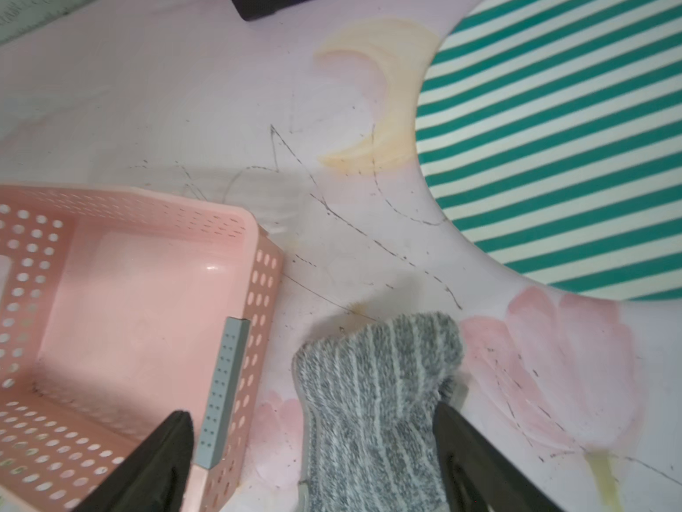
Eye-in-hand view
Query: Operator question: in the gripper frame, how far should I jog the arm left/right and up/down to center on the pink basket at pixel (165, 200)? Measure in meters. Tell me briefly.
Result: You'd move 0.106 m to the left and 0.027 m up.
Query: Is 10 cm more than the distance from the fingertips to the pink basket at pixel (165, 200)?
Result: No.
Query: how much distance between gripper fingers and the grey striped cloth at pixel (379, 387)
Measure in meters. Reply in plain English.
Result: Straight-line range from the fingertips to the grey striped cloth at pixel (379, 387): 0.101 m.
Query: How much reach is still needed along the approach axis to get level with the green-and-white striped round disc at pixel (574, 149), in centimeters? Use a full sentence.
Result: Along the gripper's pointing direction, the green-and-white striped round disc at pixel (574, 149) lies ahead of the fingertips by 16.8 cm.
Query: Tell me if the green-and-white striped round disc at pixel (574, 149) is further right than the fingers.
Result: Yes.
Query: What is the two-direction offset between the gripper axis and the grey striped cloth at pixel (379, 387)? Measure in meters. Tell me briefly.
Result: Go 0.043 m to the right and 0.061 m down.
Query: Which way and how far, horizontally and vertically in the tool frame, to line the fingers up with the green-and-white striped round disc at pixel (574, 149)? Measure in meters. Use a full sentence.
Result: Move the gripper 0.196 m to the right and 0.057 m up.
